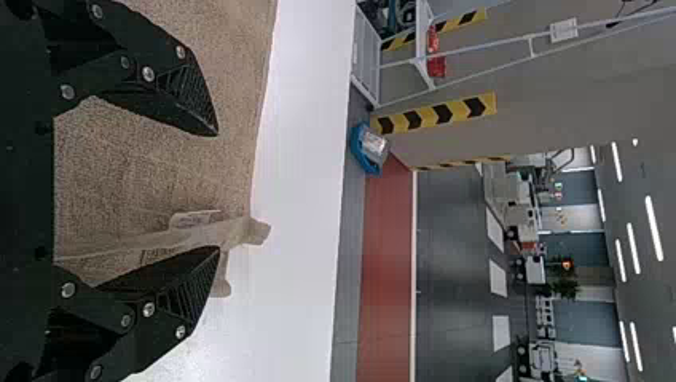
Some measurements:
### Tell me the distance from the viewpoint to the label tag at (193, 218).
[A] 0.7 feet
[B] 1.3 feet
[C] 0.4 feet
A

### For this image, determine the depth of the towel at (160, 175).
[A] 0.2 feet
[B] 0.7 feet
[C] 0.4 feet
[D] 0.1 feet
B

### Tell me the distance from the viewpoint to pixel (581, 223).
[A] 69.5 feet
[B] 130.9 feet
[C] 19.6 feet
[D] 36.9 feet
D

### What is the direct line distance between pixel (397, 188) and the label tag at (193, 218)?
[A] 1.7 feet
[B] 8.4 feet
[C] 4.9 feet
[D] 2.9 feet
B

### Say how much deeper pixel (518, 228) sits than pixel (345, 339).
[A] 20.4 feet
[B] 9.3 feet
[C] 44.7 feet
A

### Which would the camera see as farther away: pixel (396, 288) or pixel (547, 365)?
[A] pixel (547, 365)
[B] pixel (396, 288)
A

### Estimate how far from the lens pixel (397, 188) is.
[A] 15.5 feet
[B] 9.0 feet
B

